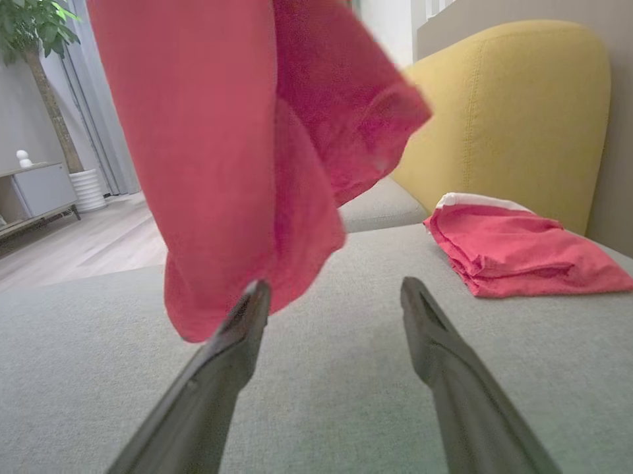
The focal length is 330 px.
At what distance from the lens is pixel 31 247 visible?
222.7cm

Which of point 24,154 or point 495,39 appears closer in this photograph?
point 495,39

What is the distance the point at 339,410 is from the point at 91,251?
86.13 inches

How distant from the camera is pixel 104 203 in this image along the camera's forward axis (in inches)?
125.85

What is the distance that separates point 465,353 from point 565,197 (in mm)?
758

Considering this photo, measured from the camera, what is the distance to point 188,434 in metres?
0.058

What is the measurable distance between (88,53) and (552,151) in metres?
4.188

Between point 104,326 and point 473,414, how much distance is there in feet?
1.291

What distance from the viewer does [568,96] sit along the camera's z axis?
23.02 inches

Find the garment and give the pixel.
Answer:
[224, 164]

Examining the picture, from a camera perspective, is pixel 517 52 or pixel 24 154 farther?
pixel 24 154

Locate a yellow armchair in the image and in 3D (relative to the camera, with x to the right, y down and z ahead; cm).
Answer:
(503, 99), at (34.0, -25.1, 59.1)

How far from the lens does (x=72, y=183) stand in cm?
292.9

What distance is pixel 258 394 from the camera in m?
0.237

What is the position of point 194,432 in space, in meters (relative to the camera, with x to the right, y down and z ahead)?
(-0.023, 0.037, 0.059)

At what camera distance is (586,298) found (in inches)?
11.38

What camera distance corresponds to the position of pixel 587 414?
18.9 cm

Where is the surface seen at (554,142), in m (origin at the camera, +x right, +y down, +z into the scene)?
(0.455, -0.182, 0.609)

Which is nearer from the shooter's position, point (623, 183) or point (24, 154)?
point (623, 183)
